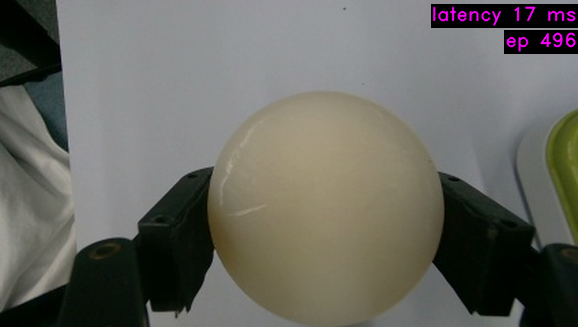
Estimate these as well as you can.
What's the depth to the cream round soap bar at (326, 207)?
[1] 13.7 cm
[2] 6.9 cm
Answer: [2] 6.9 cm
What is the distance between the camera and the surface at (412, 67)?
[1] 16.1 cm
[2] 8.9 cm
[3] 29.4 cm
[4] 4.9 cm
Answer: [1] 16.1 cm
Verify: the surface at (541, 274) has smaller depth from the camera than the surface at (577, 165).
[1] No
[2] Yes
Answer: [2] Yes
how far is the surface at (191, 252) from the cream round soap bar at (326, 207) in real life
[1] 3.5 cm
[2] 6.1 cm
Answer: [1] 3.5 cm
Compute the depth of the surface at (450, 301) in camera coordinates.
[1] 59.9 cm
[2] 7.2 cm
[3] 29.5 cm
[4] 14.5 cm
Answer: [4] 14.5 cm
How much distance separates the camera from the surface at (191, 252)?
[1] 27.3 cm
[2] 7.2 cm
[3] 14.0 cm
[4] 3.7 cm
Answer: [2] 7.2 cm
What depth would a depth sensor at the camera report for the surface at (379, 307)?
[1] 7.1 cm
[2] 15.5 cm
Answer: [1] 7.1 cm
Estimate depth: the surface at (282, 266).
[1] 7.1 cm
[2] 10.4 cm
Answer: [1] 7.1 cm
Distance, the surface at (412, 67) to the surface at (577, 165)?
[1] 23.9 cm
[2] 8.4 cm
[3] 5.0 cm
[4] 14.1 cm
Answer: [2] 8.4 cm
